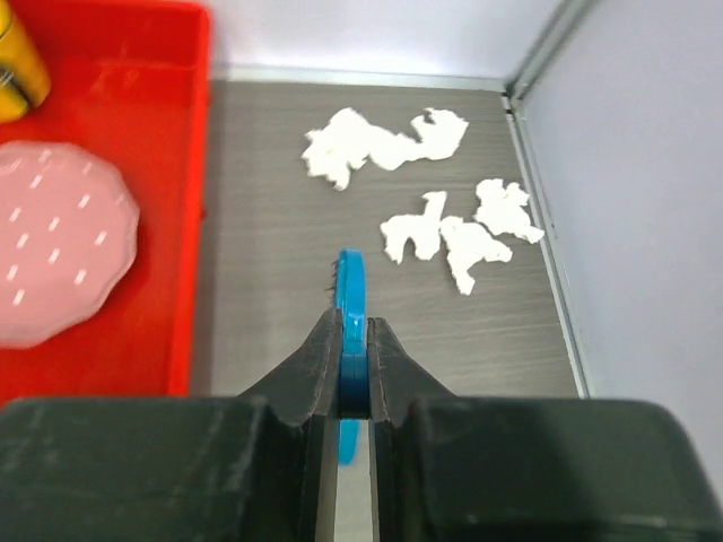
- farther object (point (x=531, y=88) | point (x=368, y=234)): Point (x=531, y=88).
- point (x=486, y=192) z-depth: 51 centimetres.
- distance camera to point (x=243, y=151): 49 centimetres.
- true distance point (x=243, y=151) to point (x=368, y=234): 17 centimetres.
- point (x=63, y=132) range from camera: 45 centimetres.
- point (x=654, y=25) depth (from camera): 40 centimetres.
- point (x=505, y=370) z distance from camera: 45 centimetres.
